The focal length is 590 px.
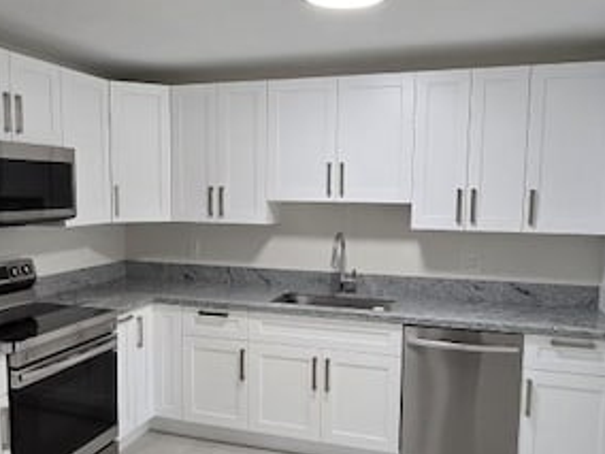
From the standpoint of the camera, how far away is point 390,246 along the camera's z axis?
13.3 ft

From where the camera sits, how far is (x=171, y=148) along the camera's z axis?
4.07m

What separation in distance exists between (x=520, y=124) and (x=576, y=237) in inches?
32.3

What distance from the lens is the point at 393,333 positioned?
342 centimetres

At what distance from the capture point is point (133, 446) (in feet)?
12.0

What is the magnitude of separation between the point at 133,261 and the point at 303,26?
2364 mm

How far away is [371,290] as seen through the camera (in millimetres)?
4077

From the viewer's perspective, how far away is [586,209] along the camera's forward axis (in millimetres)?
3384

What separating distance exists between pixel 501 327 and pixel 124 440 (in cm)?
232

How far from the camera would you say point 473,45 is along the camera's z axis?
3495mm

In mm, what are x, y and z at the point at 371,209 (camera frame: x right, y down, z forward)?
(453, -106, 4056)

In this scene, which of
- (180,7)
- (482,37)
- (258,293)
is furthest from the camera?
(258,293)

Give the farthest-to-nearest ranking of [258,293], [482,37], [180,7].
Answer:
[258,293] > [482,37] > [180,7]

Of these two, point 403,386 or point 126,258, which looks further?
point 126,258

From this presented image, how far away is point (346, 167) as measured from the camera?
3769mm

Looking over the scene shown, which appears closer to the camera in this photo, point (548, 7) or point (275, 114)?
point (548, 7)

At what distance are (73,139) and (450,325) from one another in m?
2.39

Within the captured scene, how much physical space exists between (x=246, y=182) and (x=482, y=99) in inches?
60.8

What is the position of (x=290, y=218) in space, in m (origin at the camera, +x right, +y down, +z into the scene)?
(-0.10, -0.05, 4.22)

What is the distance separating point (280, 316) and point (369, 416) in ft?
2.59

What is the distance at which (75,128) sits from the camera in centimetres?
340

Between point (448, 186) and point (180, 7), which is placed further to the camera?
point (448, 186)

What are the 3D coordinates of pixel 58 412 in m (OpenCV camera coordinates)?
(-1.23, 0.93, 2.84)
